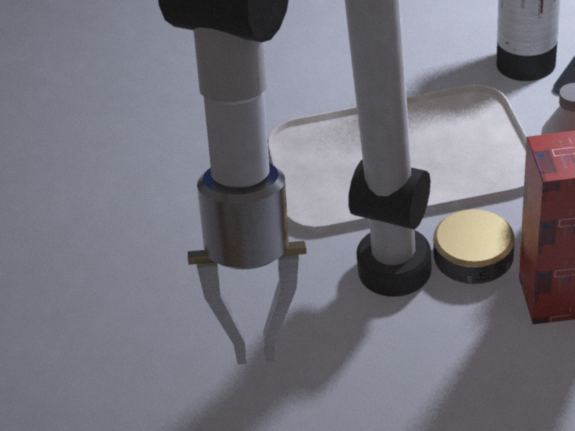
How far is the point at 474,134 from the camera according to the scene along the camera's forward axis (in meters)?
1.275

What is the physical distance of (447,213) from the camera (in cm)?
118.6

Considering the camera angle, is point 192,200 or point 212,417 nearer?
point 212,417

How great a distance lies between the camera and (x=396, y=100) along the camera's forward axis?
942 mm

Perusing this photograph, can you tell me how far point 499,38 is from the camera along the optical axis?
52.36 inches

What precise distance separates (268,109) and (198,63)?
67.1cm

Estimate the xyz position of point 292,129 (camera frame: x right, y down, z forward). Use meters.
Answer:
(0.007, -0.108, 1.322)

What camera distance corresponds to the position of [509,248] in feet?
3.583

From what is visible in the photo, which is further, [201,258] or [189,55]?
[189,55]

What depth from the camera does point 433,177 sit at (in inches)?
48.33

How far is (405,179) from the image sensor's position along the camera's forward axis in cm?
101.5

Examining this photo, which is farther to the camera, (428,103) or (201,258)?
(428,103)

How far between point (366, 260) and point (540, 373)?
0.211 meters

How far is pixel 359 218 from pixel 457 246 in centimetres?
12.9

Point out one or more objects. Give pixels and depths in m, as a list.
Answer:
- tray [443, 144]: 1.269 m

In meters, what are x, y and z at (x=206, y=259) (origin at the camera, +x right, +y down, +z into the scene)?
(-0.060, 0.033, 0.773)

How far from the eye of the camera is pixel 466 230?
1.114 metres

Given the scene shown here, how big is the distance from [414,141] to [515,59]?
17.8 cm
